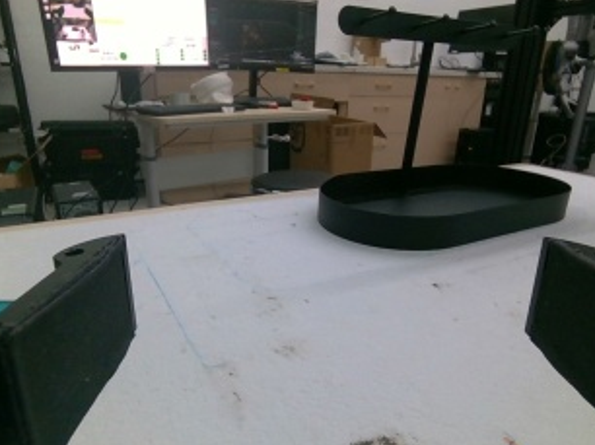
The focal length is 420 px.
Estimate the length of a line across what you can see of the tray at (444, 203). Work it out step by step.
Physical size ≈ 28.0 cm
Opposite edges: (317, 207), (566, 207)
Apparent size = 566 - 317 = 249 px
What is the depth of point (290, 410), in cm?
19.3
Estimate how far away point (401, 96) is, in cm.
264.6
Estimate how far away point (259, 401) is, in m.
0.199
